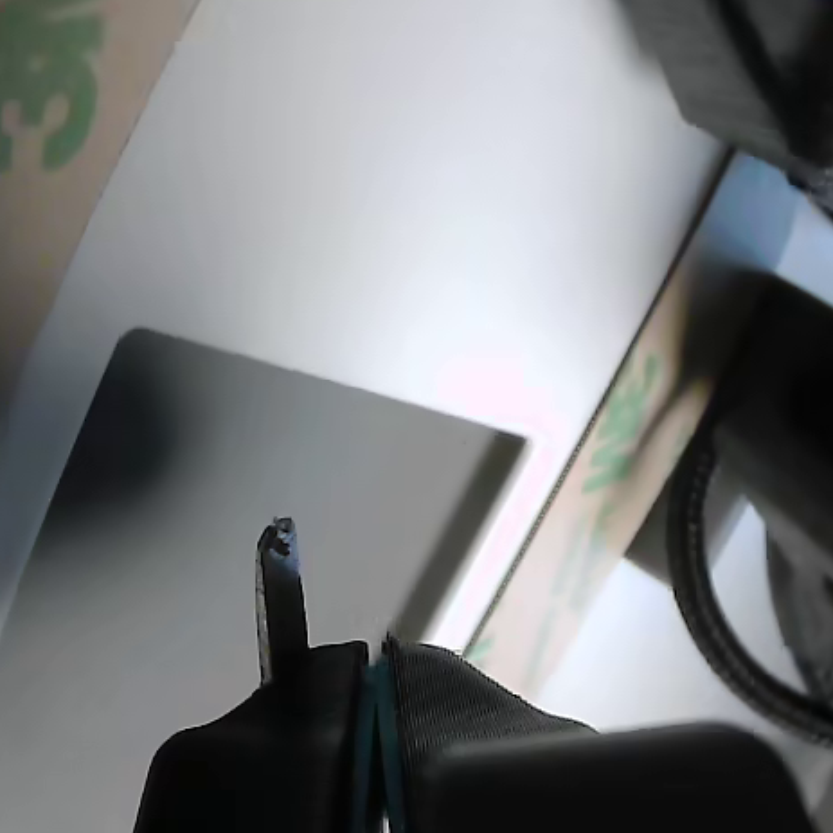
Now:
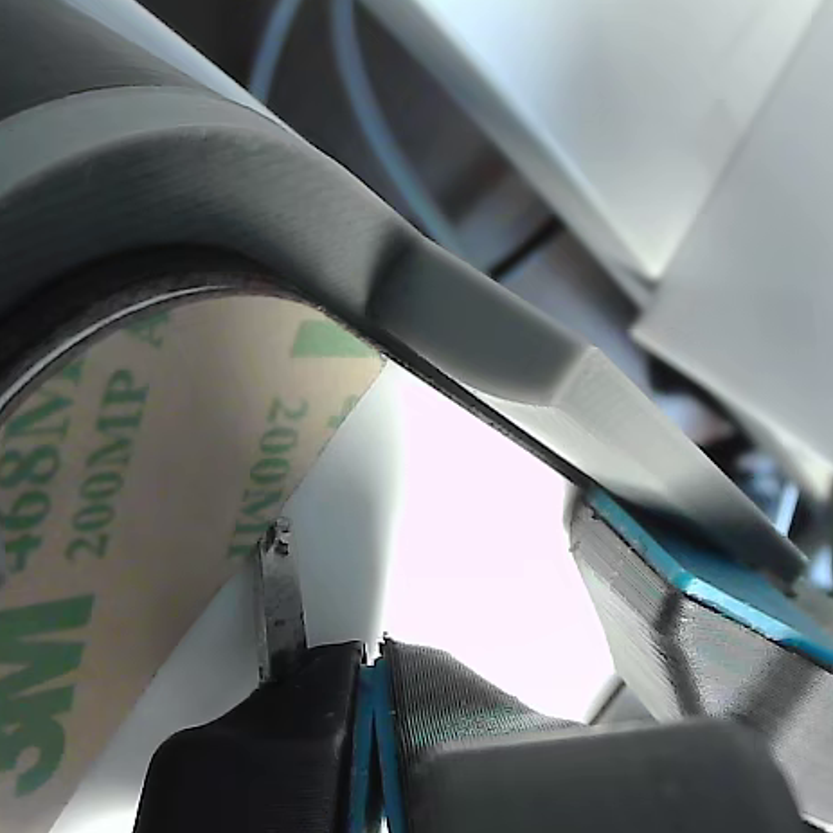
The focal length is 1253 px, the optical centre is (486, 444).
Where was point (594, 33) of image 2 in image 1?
out of view
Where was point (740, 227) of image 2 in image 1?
out of view
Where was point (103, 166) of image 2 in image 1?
out of view
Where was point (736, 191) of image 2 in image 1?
out of view
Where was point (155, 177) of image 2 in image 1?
out of view
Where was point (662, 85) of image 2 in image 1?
out of view
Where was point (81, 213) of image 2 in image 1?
out of view
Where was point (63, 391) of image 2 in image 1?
out of view
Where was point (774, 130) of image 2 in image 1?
out of view
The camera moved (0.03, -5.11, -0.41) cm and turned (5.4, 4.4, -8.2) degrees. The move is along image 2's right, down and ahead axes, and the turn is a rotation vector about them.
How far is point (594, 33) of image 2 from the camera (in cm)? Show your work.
Same point in image 1: out of view, so can't triangulate
Depth ≈ 26.5 cm
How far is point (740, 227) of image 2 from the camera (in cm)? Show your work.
Same point in image 1: out of view, so can't triangulate
Depth ≈ 32.2 cm
